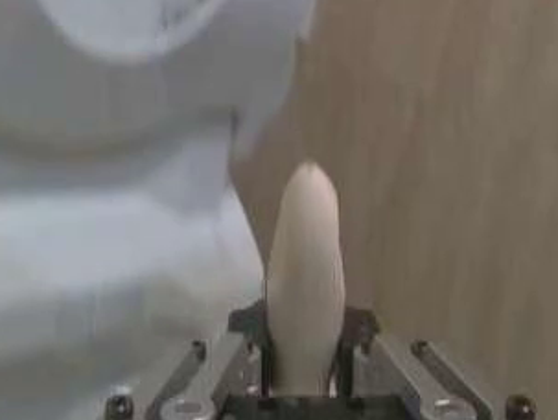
### So how far is the point at (190,194) from the point at (151,120), in centimeters?
8.7cm.

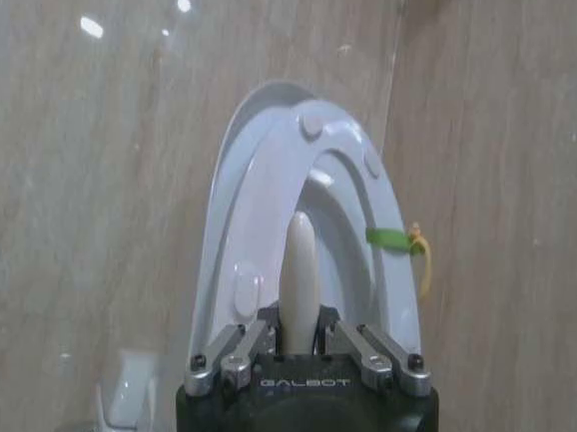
### So how far is the point at (540,21) from the point at (278,158), in centimeters?
68.9cm.

